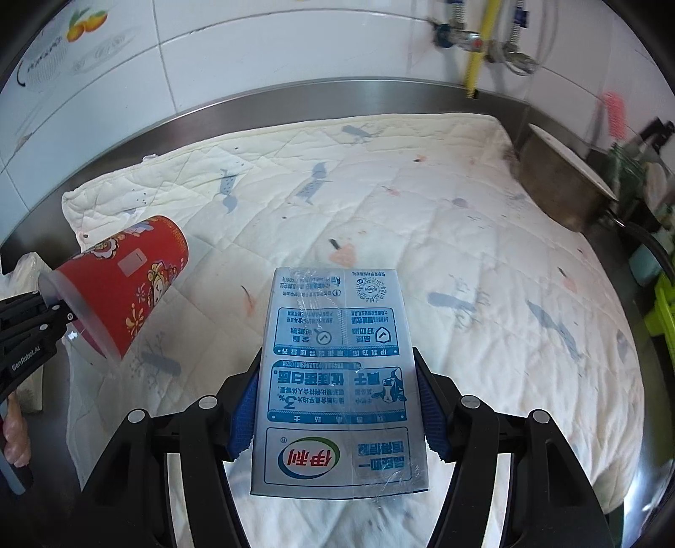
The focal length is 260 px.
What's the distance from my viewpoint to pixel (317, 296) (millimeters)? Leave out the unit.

121

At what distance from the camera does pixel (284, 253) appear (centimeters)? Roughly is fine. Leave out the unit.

24

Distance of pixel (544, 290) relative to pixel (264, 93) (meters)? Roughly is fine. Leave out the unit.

0.38

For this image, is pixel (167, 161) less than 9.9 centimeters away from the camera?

No.

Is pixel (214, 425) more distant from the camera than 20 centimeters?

No.

